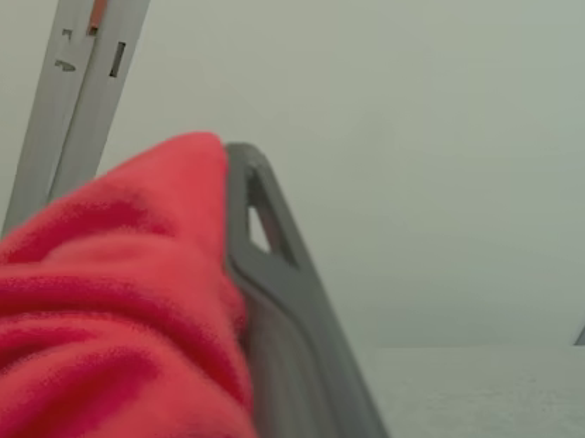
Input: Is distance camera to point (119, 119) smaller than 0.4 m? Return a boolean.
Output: false
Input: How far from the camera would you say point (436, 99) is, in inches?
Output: 33.6 in
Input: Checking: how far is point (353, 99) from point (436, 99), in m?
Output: 0.121 m
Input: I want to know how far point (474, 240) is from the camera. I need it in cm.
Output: 102.8 cm
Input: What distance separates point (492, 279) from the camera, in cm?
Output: 109.8 cm
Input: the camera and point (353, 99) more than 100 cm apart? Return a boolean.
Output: false
